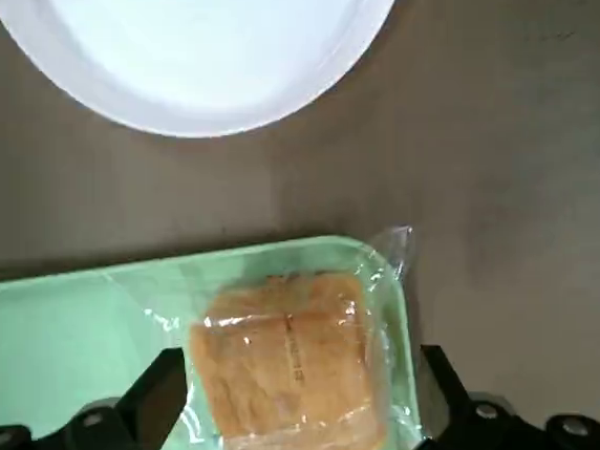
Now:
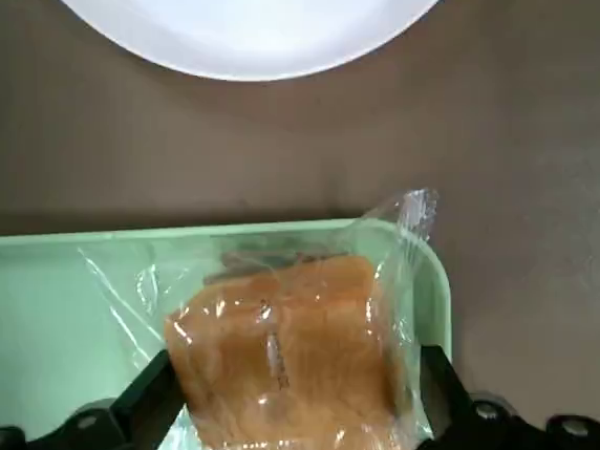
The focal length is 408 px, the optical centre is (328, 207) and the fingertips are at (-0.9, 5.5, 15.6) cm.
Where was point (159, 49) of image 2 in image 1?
[152, 120]
